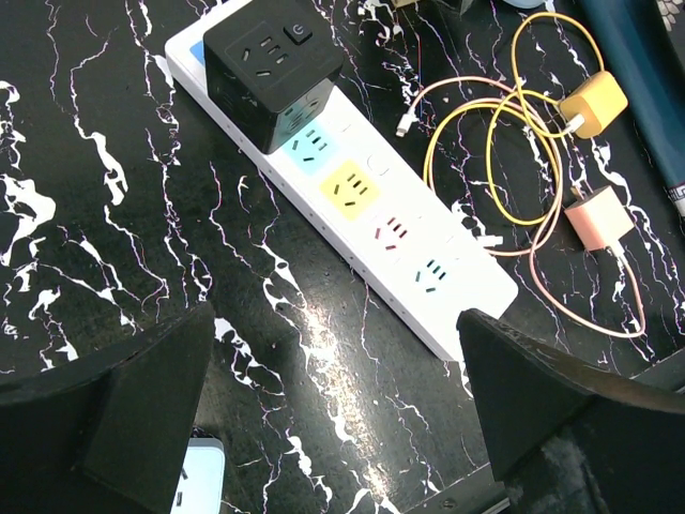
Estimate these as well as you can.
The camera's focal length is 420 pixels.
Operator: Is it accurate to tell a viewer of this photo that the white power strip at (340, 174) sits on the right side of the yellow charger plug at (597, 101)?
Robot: no
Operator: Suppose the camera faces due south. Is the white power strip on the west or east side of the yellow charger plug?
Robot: east
